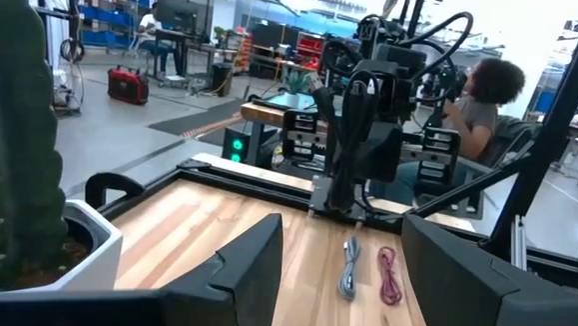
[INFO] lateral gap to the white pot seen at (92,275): 19.9 cm left
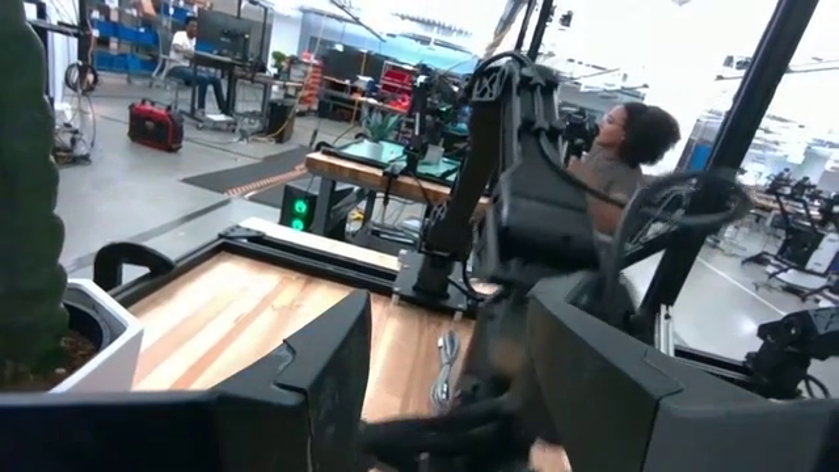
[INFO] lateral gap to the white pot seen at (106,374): 20.6 cm left
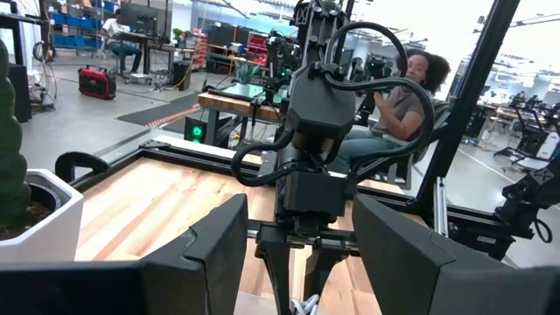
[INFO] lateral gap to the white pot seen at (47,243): 21.8 cm left
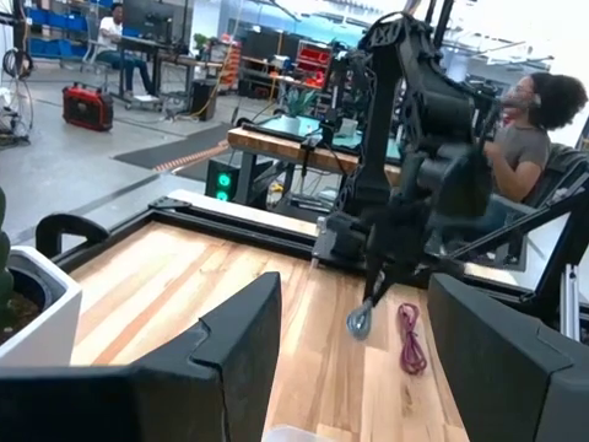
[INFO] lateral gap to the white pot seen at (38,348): 20.0 cm left
